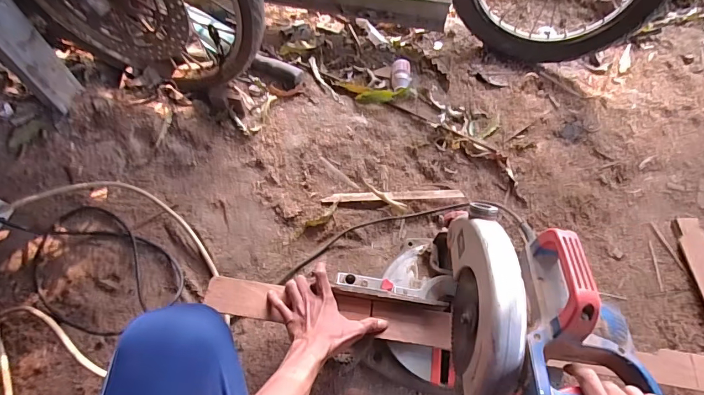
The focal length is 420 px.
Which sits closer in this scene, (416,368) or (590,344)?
(590,344)

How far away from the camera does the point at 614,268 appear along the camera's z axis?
0.762 m

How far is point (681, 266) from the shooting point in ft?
2.487

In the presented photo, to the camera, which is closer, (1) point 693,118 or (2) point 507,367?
(2) point 507,367

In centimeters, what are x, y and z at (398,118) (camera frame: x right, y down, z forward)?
(9.7, -16.5, 87.3)

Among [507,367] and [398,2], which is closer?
[507,367]

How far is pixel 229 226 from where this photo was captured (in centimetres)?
74.6

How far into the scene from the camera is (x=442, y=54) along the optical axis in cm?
98.1

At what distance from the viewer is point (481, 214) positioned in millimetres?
561

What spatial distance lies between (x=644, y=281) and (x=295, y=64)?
2.624ft

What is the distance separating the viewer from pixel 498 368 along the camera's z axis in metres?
0.434

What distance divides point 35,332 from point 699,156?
1.277m

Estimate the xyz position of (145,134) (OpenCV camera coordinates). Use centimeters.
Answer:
(-40.6, -12.3, 82.4)

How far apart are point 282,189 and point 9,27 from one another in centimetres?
50.7

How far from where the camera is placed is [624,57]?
101.2cm

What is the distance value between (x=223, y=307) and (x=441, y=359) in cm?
34.0

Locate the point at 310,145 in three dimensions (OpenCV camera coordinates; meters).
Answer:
(-0.080, -0.102, 0.820)

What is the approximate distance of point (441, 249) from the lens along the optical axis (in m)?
0.703

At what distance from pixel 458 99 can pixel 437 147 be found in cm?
14.1

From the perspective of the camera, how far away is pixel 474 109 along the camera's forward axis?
90.2 centimetres

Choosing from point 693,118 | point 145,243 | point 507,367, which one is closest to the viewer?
point 507,367

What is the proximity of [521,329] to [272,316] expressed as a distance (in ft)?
1.175

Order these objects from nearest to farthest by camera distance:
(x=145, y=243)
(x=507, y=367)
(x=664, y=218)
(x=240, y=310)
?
(x=507, y=367)
(x=240, y=310)
(x=145, y=243)
(x=664, y=218)
